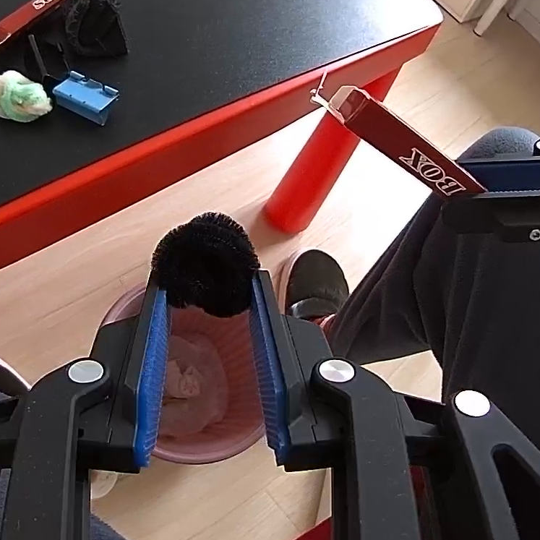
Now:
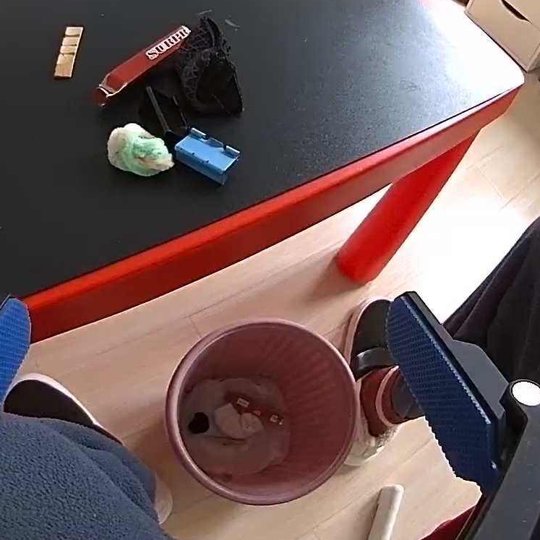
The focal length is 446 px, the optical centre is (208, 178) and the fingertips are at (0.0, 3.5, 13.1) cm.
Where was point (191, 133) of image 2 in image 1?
[71, 76]
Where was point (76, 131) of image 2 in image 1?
out of view
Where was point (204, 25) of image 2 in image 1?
out of view
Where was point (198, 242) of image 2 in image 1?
[78, 183]
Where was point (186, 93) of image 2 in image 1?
[69, 39]
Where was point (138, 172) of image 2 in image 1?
[17, 118]
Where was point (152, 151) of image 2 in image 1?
[30, 96]
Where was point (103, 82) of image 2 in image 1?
out of view
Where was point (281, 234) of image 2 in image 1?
[172, 175]
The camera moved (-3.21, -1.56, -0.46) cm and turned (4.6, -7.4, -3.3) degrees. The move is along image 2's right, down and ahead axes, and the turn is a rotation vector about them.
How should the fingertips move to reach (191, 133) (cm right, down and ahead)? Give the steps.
Same point in image 1: (71, 76)
Lens distortion: too large to triangulate
Depth ≈ 25.6 cm
Right of the camera = (x - centre x) · depth / focal length = (191 - 208) · 25.6 / 446 = -1.0 cm
Down from the camera = (y - centre y) · depth / focal length = (133 - 178) · 25.6 / 446 = -2.6 cm
Offset = (right, down, depth) - fingertips = (-1.0, -2.6, 25.6) - (0.0, 3.5, 13.1) = (-1.0, -6.1, 12.5) cm
Would closing now pinch that exact spot? no
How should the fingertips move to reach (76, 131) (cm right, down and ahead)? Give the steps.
Same point in image 1: out of view, so can't triangulate
Depth ≈ 26.2 cm
Right of the camera ≈ -8.1 cm
Down from the camera ≈ -2.9 cm
Offset = (right, down, depth) - fingertips = (-8.1, -2.9, 26.2) - (0.0, 3.5, 13.1) = (-8.1, -6.4, 13.1) cm
Would closing now pinch that exact spot? no
